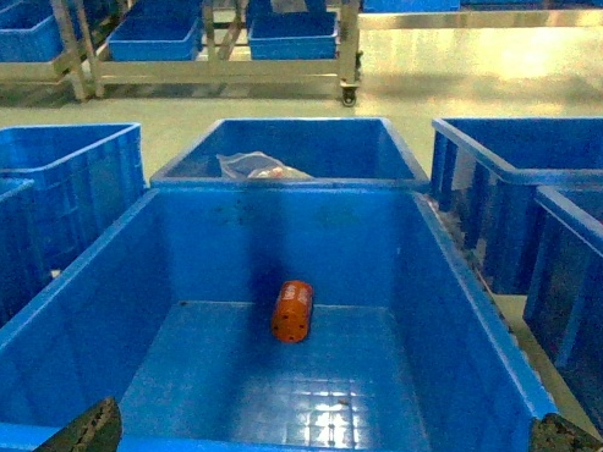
Report the point-to-point distance between the small orange cylinder at x=294, y=303 and the deep blue crate at x=492, y=161.
(A) 567 millimetres (B) 199 millimetres (C) 336 millimetres (D) 959 millimetres
Answer: (C) 336 millimetres
How broad is the small orange cylinder?
(A) 74 millimetres (B) 25 millimetres (C) 128 millimetres (D) 43 millimetres
Answer: (D) 43 millimetres
Which one is closer to the lens, the large blue container at x=354, y=431 or the small orange cylinder, in this image?
(A) the small orange cylinder (B) the large blue container
Answer: (B) the large blue container
